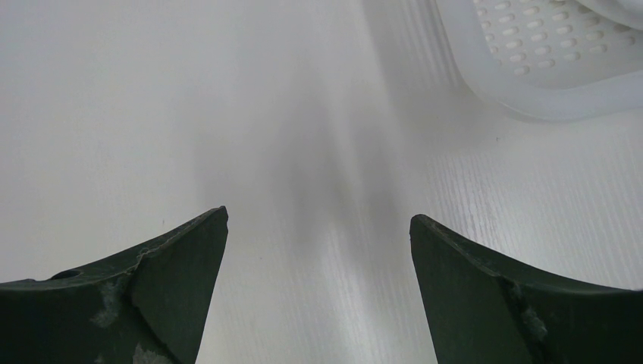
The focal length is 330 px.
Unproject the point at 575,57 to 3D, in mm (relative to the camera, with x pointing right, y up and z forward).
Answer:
(168, 84, 216)

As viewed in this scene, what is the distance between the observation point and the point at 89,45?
0.971 feet

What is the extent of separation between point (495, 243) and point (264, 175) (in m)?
0.175

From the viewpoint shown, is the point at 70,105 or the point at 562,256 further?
the point at 70,105

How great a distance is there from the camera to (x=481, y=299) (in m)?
0.082

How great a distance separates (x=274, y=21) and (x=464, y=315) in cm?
25.0

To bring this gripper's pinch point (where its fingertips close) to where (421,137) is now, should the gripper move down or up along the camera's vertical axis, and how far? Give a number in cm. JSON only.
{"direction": "up", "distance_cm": 5.0}

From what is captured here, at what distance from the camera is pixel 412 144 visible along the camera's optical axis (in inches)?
9.33

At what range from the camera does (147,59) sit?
0.930 ft

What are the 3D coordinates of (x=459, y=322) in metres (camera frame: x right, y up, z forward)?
(0.040, -0.041, 0.096)

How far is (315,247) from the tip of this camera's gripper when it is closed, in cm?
10.3

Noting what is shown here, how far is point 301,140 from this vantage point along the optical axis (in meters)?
0.253

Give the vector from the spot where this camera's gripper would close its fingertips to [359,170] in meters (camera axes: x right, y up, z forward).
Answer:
(0.030, 0.026, 0.094)

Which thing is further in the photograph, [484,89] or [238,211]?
[238,211]

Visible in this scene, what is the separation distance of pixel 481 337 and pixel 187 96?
271 mm

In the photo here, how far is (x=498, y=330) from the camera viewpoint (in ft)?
0.247

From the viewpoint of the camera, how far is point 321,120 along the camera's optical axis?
25.1 centimetres

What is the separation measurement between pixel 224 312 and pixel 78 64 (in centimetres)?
26.0

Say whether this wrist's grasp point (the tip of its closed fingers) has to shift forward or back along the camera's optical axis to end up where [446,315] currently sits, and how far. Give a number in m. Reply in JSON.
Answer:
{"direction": "back", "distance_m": 0.044}

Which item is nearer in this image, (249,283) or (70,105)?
(249,283)

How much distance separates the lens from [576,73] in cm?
21.6

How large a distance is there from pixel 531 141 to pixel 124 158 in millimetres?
321

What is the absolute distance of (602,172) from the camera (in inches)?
8.36

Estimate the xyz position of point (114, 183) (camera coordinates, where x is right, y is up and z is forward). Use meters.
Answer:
(-0.184, 0.000, 0.285)

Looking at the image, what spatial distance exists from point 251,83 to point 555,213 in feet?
0.787
